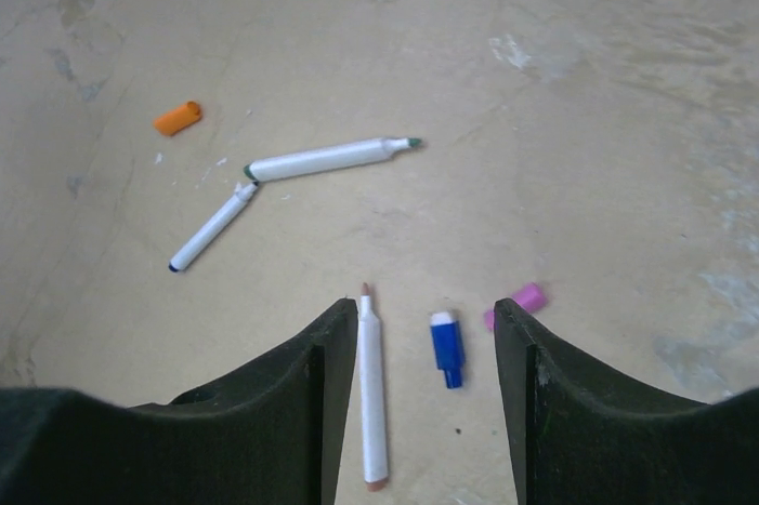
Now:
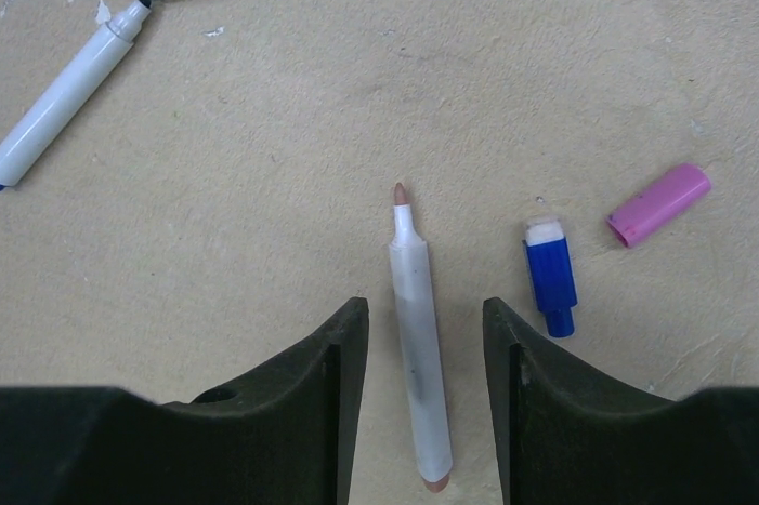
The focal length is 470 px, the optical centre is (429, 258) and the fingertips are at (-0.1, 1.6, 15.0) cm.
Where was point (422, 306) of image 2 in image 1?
[373, 361]
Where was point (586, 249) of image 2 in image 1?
[476, 332]
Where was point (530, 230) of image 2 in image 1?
[432, 316]
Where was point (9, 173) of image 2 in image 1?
[181, 263]
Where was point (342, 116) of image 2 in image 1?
[341, 243]
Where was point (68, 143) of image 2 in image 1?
[210, 250]
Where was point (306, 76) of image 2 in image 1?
[326, 221]
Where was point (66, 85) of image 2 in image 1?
[214, 222]
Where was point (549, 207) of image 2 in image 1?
[453, 304]
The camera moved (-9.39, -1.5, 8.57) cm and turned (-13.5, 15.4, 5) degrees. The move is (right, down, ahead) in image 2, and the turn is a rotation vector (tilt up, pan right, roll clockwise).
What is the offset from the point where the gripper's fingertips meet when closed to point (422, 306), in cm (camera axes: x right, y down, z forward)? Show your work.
In image 1: (373, 361)
Lens distortion: small
Without the rotation = (373, 361) rotated by (13.5, -15.4, -5) degrees = (245, 262)
Parallax in x = 245 − 422 = -177 px
Pixels from centre = 245 − 429 = -184 px
Depth = (focal length × move right − pixels from centre × move ahead) ÷ parallax = (470 × (-9.39) − (-184) × 8.57) ÷ (-177) = (-4413.3 − (-1576.88)) ÷ (-177) = -2836.42 ÷ (-177) = 16.0 cm
Right of the camera = (x − centre x) × depth ÷ focal length = (422 − 429) × 16.0 ÷ 470 = -0.2 cm
Down from the camera = (y − centre y) × depth ÷ focal length = (306 − 258) × 16.0 ÷ 470 = 1.6 cm
Offset = (right, down, depth) − fingertips = (-0.2, 1.6, 16.0) − (-0.1, 1.6, 15.0) = (-0.1, 0.0, 1.0) cm
Between the fingers? maybe
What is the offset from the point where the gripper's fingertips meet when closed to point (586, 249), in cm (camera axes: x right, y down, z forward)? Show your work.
In image 1: (476, 332)
Lens distortion: small
Without the rotation = (476, 332) rotated by (13.5, -15.4, -5) degrees = (350, 221)
Parallax in x = 350 − 586 = -236 px
Pixels from centre = 350 − 429 = -79 px
Depth = (focal length × move right − pixels from centre × move ahead) ÷ parallax = (470 × (-9.39) − (-79) × 8.57) ÷ (-236) = (-4413.3 − (-677.03)) ÷ (-236) = -3736.27 ÷ (-236) = 15.8 cm
Right of the camera = (x − centre x) × depth ÷ focal length = (586 − 429) × 15.8 ÷ 470 = 5.3 cm
Down from the camera = (y − centre y) × depth ÷ focal length = (249 − 258) × 15.8 ÷ 470 = -0.3 cm
Offset = (right, down, depth) − fingertips = (5.3, -0.3, 15.8) − (-0.1, 1.6, 15.0) = (5.4, -1.9, 0.8) cm
Between the fingers? no
